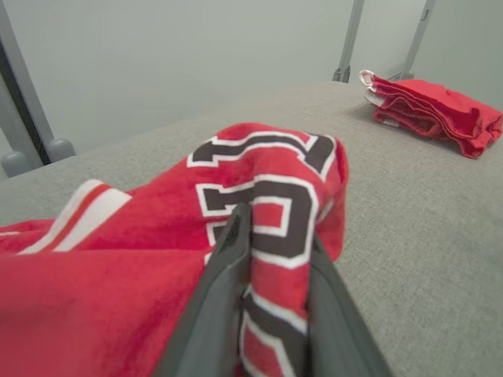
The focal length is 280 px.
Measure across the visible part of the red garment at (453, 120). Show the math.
Actual span ≈ 16.0 cm
Edge pixels: (375, 90), (498, 138)
Span in pixels = √((498 - 375)² + (138 - 90)²) = 132 px
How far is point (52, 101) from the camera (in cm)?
47.3
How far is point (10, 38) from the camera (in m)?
0.391
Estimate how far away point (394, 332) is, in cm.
14.9
